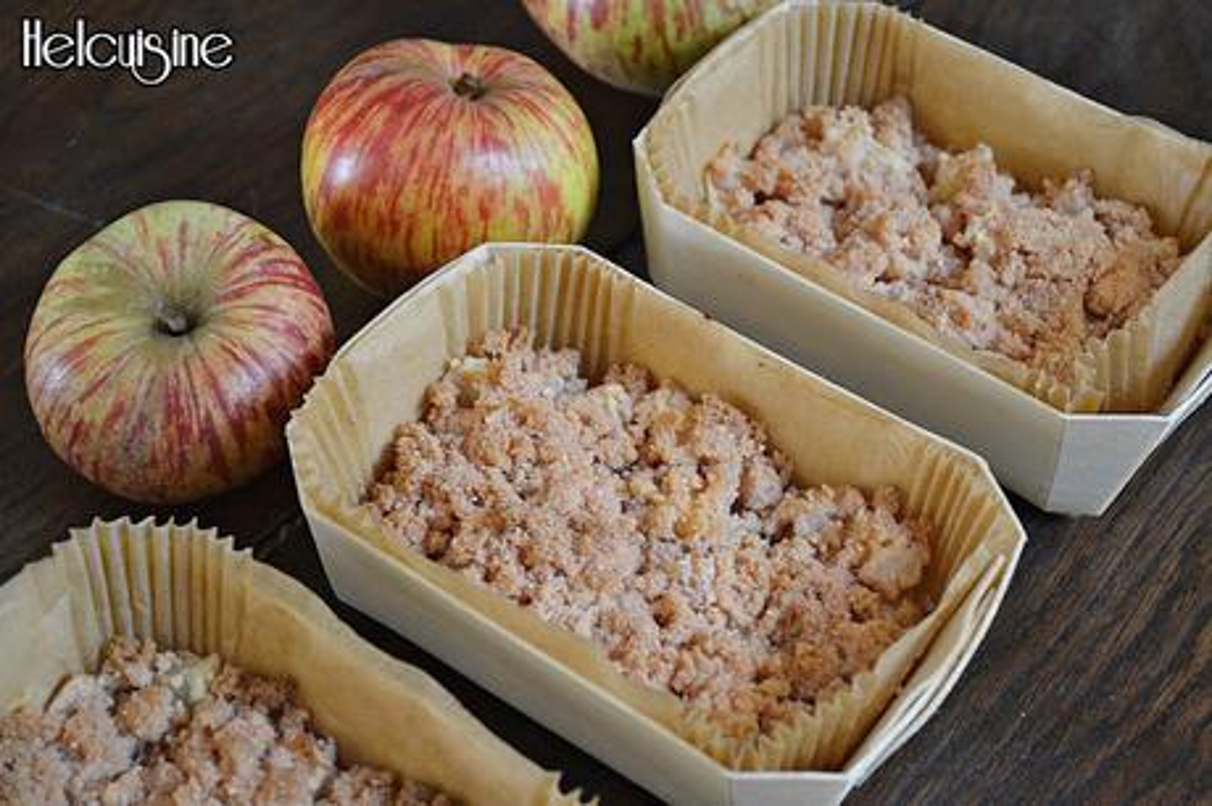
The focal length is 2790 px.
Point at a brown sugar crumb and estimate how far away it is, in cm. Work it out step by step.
Location: (654, 533)
Edges: (401, 428), (897, 633)
Span in the image = sqrt((897 - 401)**2 + (633 - 428)**2) = 537 px
Real span ~ 11.9 cm
Depth = focal length * real span / span in the image = 2790 * 11.9 / 537 = 61.8 cm
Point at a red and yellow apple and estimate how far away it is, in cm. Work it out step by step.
Location: (175, 351)
Edges: (67, 462), (283, 241)
Span in the image = sqrt((283 - 67)**2 + (462 - 241)**2) = 309 px
Real span ~ 6.9 cm
Depth = focal length * real span / span in the image = 2790 * 6.9 / 309 = 62.3 cm
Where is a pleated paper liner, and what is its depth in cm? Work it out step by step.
Location: (699, 367)
Edges: (330, 367), (994, 609)
Span in the image = sqrt((994 - 330)**2 + (609 - 367)**2) = 707 px
Real span ~ 15.8 cm
Depth = focal length * real span / span in the image = 2790 * 15.8 / 707 = 62.4 cm
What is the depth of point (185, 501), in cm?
63.8
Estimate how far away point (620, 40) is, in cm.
70.9
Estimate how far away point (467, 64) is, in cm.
67.4
